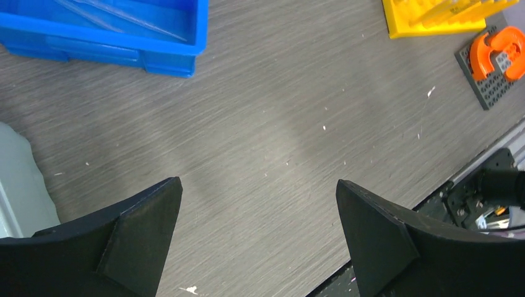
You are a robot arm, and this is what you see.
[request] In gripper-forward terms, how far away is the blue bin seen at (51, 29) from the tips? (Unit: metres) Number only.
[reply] 0.137
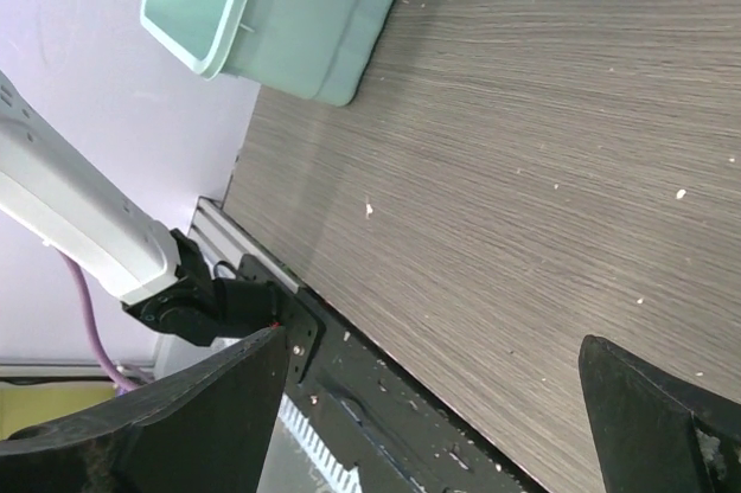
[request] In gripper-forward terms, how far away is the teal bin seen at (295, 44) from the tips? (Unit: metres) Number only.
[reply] 0.359
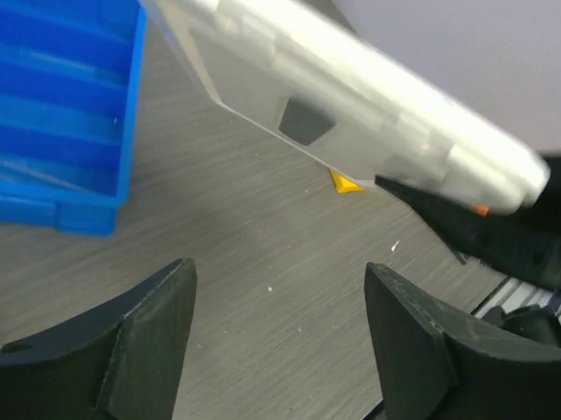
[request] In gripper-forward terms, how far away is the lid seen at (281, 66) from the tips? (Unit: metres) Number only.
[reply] 0.081
